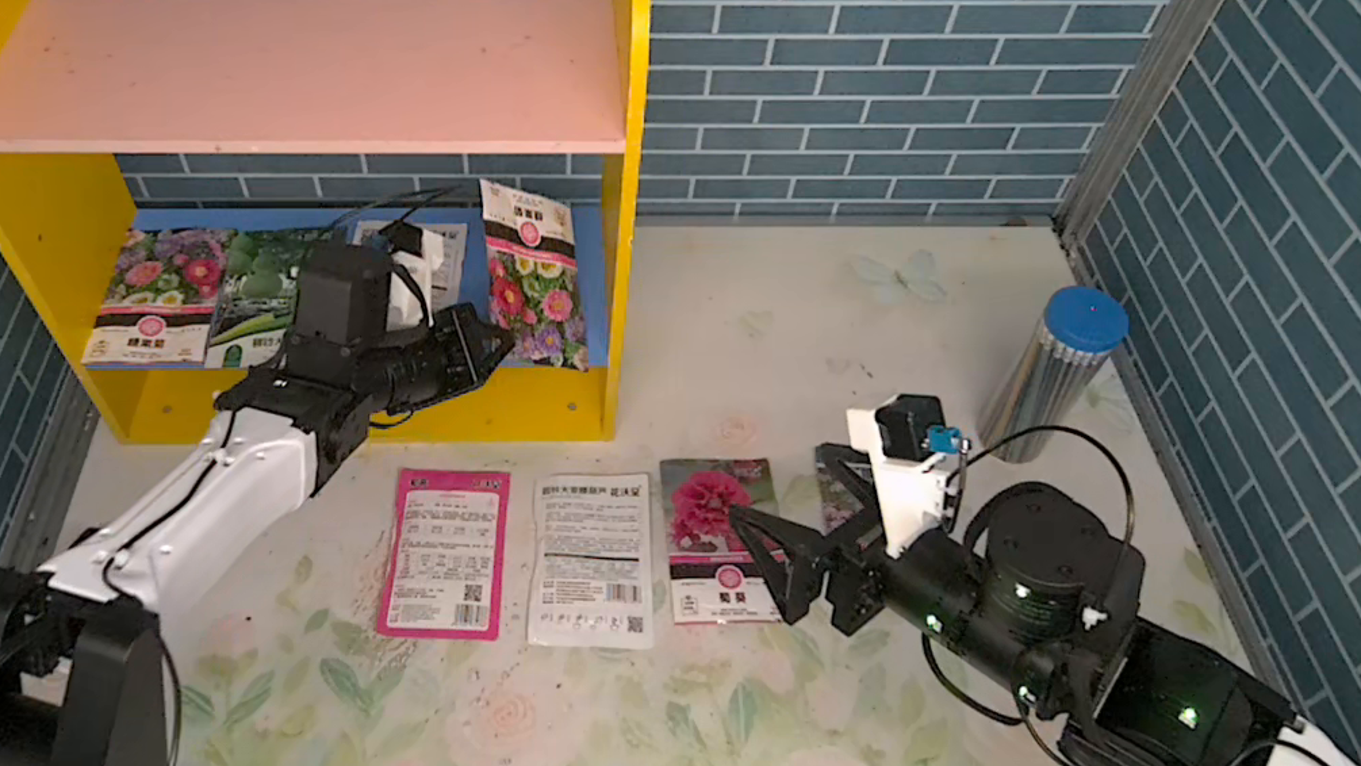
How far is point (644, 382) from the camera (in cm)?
105.6
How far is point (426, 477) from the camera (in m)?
1.000
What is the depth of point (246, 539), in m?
0.566
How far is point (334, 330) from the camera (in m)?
0.674
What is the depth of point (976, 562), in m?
0.579
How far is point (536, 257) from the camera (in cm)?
93.1
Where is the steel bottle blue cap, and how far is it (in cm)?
(1035, 395), 94.7 cm
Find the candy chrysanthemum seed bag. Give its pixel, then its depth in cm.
(160, 307), 96.1 cm
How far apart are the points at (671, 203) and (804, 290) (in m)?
0.205
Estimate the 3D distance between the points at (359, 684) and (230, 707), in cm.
11.1
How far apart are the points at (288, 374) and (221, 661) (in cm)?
35.4
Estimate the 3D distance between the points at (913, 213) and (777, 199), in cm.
18.3
